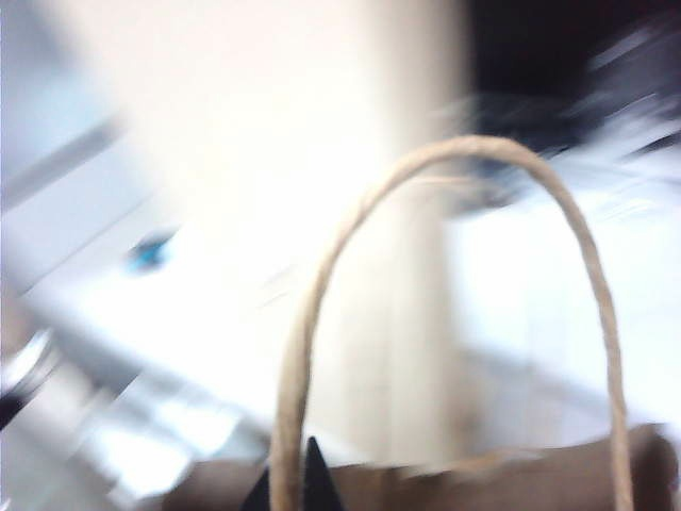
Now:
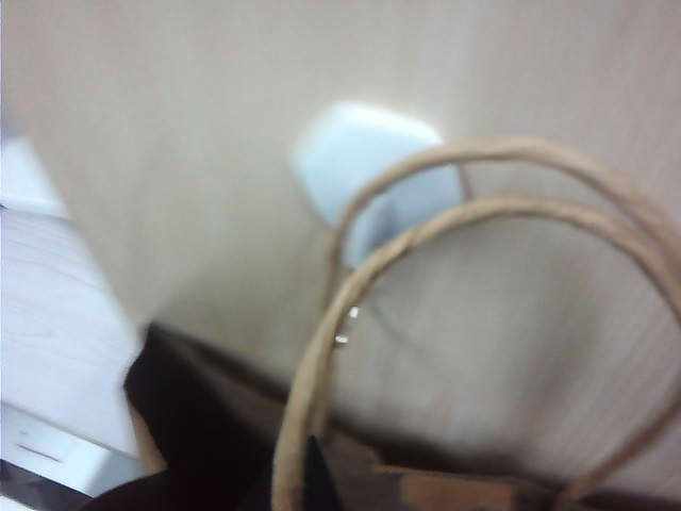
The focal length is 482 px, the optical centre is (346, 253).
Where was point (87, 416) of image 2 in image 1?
[216, 382]
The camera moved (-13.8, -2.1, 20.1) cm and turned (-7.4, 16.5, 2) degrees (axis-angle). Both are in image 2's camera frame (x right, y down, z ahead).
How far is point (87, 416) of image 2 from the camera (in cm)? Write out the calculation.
Match in image 1: (216, 382)
Lens distortion: small
Corrected for the turn = (216, 382) rotated by (7.4, -16.5, -2) degrees = (60, 336)
Shift in y = 336 - 416 = -80 px
Pixels from centre = 336 - 253 = 83 px
Depth = (focal length * move down - pixels from centre * move ahead) / shift = (482 * (-2.1) - 83 * 20.1) / (-80) = (-1012.2 - 1668.3) / (-80) = -2680.5 / (-80) = 33.5 cm
